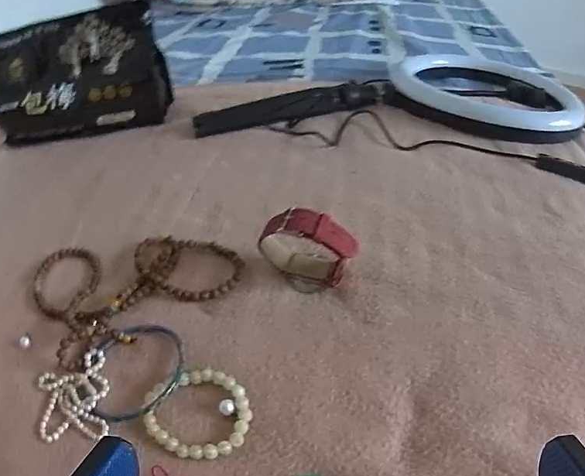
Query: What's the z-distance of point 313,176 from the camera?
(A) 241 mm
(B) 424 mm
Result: B
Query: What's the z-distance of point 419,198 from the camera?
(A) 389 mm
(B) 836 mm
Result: A
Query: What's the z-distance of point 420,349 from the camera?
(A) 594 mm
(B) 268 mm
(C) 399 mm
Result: B
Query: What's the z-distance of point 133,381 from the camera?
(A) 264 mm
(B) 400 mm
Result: A
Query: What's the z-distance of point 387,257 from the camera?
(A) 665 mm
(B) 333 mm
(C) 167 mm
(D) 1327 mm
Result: B
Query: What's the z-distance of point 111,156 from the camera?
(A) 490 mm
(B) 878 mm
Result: A
